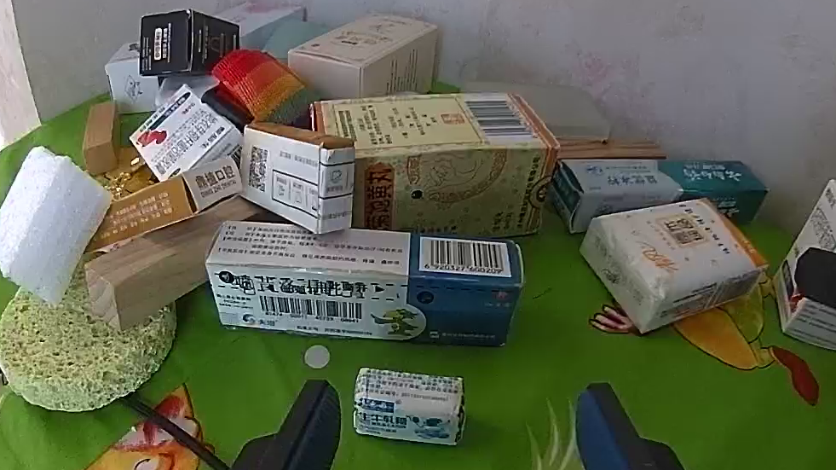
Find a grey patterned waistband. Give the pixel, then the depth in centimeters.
Grey patterned waistband not found.
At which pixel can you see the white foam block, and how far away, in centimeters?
(45, 224), 14 cm
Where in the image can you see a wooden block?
(158, 274)
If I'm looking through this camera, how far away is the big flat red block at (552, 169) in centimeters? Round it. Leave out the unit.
Not in this picture.
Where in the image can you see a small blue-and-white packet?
(410, 406)
